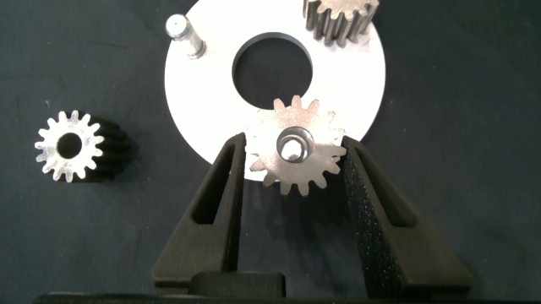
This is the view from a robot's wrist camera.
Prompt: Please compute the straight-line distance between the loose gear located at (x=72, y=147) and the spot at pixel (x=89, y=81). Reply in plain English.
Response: Taking depth into account, the loose gear located at (x=72, y=147) and the spot at pixel (x=89, y=81) are 5.3 cm apart.

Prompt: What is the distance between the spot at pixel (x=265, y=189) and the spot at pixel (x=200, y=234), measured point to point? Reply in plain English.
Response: The straight-line distance between the spot at pixel (x=265, y=189) and the spot at pixel (x=200, y=234) is 10.2 cm.

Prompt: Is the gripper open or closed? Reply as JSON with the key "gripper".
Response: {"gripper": "closed"}

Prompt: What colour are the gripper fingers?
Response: The gripper fingers are black.

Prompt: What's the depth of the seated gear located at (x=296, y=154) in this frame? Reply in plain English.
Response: In this image, the depth of the seated gear located at (x=296, y=154) is roughly 11.5 cm.

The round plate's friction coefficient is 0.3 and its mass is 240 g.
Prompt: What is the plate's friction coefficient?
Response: The plate's friction coefficient is 0.3.

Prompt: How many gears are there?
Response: There are three gears.

